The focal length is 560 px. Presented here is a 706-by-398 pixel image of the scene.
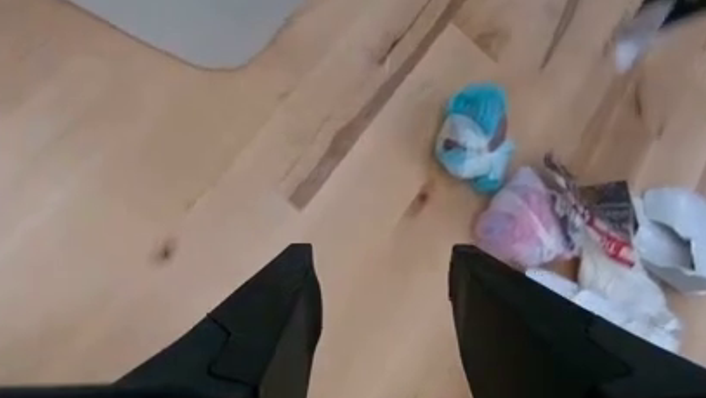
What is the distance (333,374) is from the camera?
280 mm

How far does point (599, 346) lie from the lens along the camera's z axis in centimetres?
6.7

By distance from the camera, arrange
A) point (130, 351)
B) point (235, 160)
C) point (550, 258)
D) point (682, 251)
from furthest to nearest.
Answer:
point (682, 251), point (550, 258), point (235, 160), point (130, 351)

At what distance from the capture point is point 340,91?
312 millimetres

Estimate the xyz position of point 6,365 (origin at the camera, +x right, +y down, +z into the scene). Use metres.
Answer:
(-0.141, 0.068, 0.225)

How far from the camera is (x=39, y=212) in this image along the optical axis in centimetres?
24.0

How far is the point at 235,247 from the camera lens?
272 millimetres

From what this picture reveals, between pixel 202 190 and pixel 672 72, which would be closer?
pixel 202 190

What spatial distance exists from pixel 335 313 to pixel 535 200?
0.416 feet

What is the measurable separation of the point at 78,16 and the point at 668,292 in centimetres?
39.4

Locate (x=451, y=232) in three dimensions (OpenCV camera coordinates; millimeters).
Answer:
(56, 18, 324)

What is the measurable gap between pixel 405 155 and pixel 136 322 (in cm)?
16.6

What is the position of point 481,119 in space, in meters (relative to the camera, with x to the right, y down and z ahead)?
(0.070, -0.044, 0.309)

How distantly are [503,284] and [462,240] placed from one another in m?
0.244

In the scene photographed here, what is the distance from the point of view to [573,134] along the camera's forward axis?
0.378 meters

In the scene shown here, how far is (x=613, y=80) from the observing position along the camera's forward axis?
40.5 centimetres

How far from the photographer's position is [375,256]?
302 mm

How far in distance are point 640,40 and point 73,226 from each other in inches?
13.41

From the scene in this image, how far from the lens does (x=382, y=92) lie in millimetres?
323

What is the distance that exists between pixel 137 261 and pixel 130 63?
0.096 m

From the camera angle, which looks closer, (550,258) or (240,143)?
(240,143)

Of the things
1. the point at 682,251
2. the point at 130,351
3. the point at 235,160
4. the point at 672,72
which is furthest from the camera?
the point at 672,72

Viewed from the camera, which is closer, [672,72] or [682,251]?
[682,251]
